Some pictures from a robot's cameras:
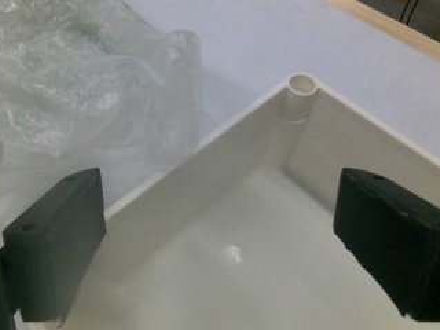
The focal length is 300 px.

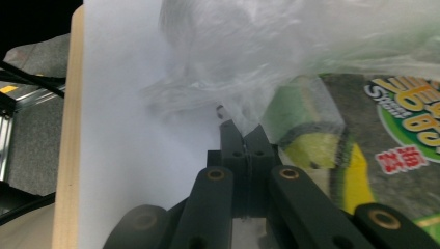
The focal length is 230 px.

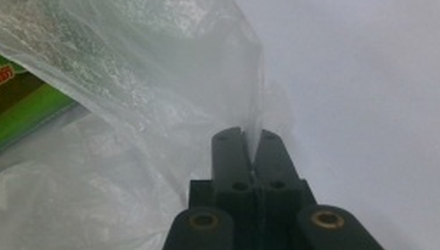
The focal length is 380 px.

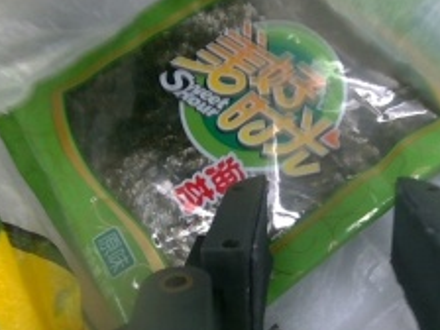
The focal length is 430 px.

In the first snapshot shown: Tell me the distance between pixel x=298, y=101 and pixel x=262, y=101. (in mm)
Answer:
24
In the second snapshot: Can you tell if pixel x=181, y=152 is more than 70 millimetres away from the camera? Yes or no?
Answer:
Yes
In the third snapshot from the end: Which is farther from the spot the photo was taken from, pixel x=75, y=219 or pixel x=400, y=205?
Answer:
pixel x=75, y=219
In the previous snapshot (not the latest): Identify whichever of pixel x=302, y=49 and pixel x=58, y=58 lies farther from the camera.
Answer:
pixel x=302, y=49
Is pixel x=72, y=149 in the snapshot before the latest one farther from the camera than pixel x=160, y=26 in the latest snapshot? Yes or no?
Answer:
Yes
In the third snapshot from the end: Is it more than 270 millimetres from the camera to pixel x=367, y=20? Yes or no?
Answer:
No
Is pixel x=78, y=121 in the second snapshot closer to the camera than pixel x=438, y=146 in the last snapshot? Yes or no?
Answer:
No
